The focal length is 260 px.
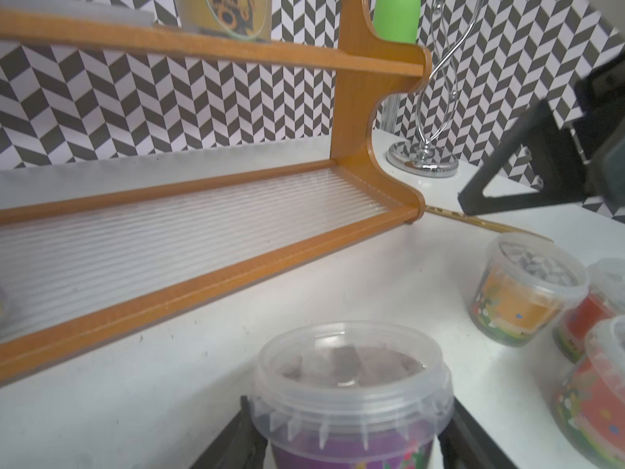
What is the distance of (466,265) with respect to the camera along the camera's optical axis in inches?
10.58

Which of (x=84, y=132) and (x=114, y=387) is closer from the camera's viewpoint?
(x=114, y=387)

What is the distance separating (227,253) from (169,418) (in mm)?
131

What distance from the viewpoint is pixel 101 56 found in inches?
16.63

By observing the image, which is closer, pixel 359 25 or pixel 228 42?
pixel 228 42

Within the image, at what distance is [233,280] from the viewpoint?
21.2 centimetres

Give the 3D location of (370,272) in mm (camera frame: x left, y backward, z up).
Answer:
(-58, -252, -36)

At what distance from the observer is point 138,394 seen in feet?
0.518

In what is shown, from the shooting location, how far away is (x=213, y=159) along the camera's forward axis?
45.0 cm

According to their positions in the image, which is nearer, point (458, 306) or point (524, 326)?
point (524, 326)

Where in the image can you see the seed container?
[350, 389]

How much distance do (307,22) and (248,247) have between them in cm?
49.9

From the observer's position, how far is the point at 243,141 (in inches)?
22.40

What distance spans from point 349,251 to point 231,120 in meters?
0.395

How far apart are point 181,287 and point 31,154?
1.245ft

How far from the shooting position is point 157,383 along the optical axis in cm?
16.3

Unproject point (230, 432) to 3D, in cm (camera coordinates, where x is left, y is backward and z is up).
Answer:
(2.3, -7.4, -5.3)

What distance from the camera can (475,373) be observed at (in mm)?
173
